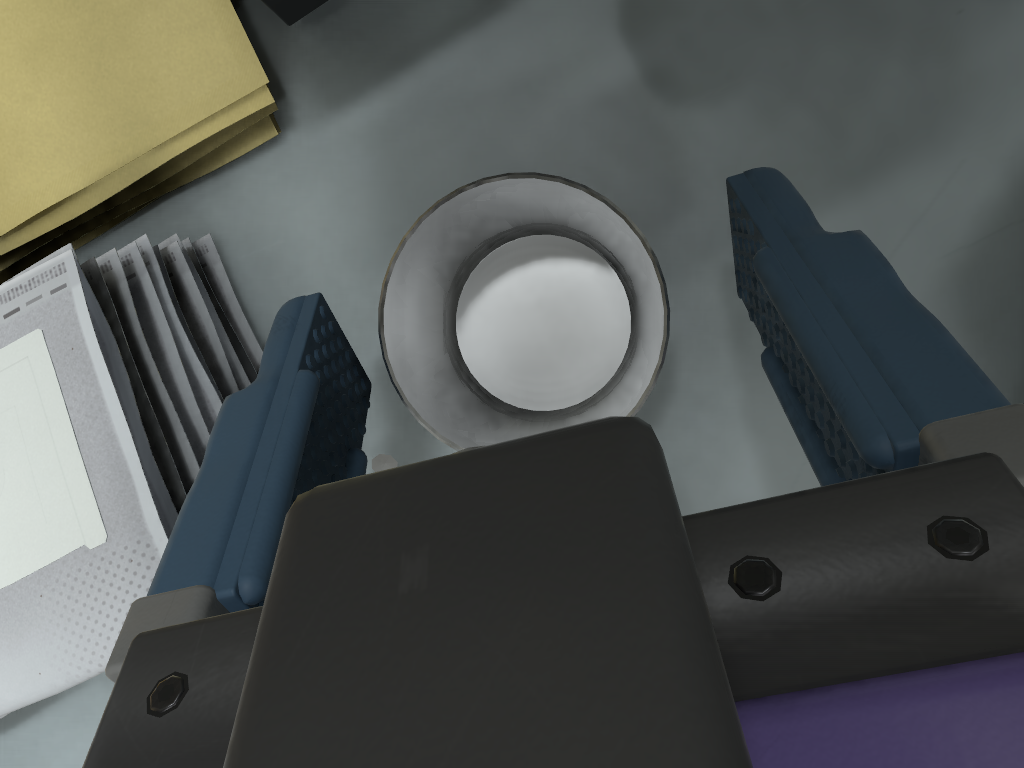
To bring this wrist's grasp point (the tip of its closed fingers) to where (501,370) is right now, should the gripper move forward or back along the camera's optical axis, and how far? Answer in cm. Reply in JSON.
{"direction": "forward", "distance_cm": 5.0}

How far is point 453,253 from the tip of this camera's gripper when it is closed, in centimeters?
3.7

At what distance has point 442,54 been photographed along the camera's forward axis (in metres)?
0.203

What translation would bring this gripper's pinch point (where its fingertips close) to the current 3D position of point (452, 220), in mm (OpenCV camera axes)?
(-18, -17, 8)

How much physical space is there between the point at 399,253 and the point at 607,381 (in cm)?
7.6

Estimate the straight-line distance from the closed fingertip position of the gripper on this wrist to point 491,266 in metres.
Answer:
0.050

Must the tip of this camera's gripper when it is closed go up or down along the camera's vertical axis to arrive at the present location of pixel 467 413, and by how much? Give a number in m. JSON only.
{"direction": "down", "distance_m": 0.028}

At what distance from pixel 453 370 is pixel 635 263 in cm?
5.9

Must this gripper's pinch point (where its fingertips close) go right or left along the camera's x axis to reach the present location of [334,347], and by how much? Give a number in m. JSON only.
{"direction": "left", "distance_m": 0.042}

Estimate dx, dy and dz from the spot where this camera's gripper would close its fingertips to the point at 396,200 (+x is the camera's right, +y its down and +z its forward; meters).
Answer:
(-0.038, -0.032, 0.051)

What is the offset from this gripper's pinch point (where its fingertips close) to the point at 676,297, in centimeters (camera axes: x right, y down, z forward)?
(4.1, -0.4, 4.3)

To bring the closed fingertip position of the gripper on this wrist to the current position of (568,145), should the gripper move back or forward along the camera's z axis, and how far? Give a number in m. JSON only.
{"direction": "forward", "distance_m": 0.044}

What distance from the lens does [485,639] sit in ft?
0.147

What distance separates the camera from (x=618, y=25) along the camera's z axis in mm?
196

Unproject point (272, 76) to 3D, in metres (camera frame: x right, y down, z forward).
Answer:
(-0.070, -0.090, 0.210)

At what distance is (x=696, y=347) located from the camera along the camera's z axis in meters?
0.200

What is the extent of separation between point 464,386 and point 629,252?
0.196 ft

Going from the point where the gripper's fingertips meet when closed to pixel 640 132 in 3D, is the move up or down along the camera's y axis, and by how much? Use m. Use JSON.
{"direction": "up", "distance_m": 0.049}

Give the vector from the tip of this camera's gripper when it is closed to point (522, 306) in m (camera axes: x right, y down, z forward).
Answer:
(-0.001, -0.002, 0.047)

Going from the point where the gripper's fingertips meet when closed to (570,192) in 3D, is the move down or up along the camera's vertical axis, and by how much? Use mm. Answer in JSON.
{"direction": "up", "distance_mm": 20}
